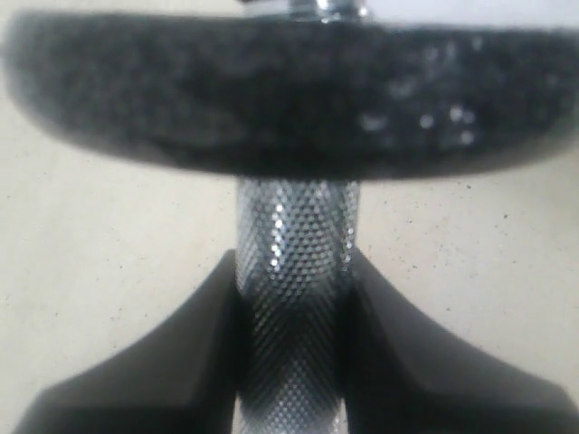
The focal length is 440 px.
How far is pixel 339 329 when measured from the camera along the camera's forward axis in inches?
3.82

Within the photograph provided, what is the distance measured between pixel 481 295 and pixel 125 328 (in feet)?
0.619

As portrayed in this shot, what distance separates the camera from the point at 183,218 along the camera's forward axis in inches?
10.25

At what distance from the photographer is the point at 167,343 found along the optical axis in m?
0.076

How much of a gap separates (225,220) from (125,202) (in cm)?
7.1

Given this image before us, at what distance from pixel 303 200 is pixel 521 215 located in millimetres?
156

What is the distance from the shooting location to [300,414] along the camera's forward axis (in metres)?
0.096

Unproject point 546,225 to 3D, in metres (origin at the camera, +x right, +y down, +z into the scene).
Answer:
(0.115, 0.013, 0.200)

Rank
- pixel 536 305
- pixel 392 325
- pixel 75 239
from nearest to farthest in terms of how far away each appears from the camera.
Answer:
pixel 392 325 < pixel 536 305 < pixel 75 239

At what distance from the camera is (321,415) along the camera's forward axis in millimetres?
98

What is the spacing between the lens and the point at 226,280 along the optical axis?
0.103 m

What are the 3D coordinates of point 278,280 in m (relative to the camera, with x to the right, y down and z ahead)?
(-0.002, 0.017, 0.092)

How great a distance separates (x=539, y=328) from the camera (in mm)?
191

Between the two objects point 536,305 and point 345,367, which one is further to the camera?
point 536,305

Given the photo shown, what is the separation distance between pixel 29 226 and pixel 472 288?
272 millimetres

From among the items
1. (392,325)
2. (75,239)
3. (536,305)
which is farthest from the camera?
(75,239)

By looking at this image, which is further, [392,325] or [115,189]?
[115,189]

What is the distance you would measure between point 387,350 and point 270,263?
29mm

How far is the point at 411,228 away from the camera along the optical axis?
21.9cm

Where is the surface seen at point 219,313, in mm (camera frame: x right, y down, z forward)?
(-13, 23, 88)

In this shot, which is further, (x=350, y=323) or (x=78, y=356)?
(x=78, y=356)

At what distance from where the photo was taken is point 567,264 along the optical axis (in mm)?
194

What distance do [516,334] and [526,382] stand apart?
15.1 cm
